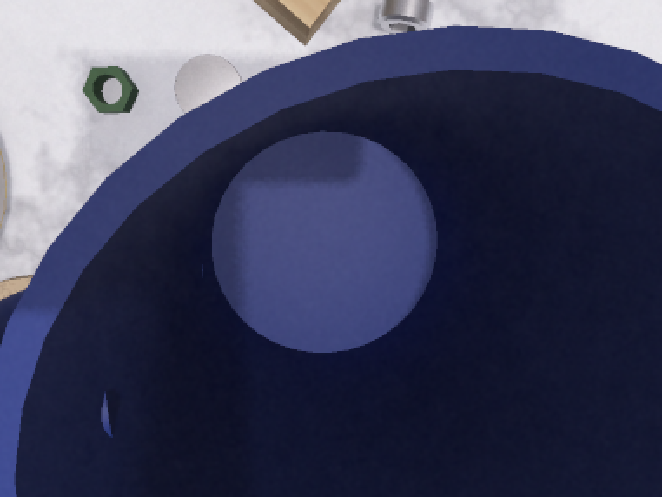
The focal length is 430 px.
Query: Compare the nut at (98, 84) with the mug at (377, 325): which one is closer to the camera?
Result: The nut.
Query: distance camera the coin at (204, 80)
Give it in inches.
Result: 5.1 in.
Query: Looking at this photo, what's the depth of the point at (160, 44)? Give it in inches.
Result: 5.0 in.
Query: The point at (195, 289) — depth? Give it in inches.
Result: 4.4 in.
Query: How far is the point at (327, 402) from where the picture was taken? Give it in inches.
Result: 4.8 in.
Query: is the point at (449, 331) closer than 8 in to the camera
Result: Yes.
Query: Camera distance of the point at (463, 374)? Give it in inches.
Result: 4.4 in.
